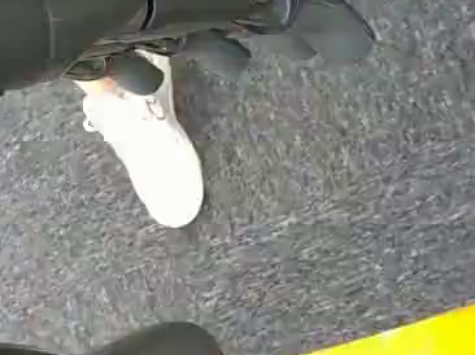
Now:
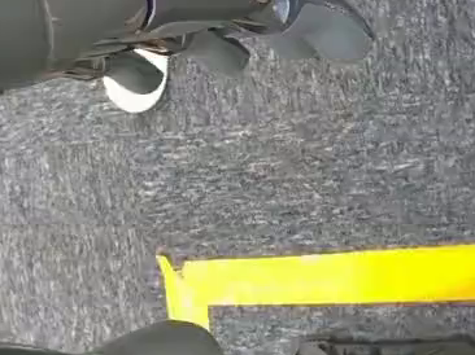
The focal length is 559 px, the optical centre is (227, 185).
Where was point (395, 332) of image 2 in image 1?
out of view
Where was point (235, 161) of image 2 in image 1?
[287, 251]
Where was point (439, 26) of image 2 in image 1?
[452, 71]
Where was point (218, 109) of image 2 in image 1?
[259, 205]
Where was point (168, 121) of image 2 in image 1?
[213, 227]
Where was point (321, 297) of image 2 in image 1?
out of view
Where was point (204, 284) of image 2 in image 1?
out of view
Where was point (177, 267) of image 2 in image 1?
out of view
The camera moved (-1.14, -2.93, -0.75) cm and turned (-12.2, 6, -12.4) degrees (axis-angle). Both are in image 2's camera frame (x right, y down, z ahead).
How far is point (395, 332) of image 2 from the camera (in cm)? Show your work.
In image 1: out of view, so can't triangulate
Depth by eye ~ 62.4 cm
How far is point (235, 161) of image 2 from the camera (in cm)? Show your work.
In image 1: (287, 251)
Lens distortion: small
With the camera's turn undone = (287, 251) rotated by (12.2, -6, 12.4) degrees = (226, 137)
Parallax in y = 137 - 161 = -24 px
Pixels from centre = 137 - 185 = -48 px
Depth = (focal length * move down - pixels from centre * move ahead) / parallax = (559 * (-2.93) - (-48) * (-0.75)) / (-24) = (-1637.87 - 36) / (-24) = -1673.87 / (-24) = 69.7 cm
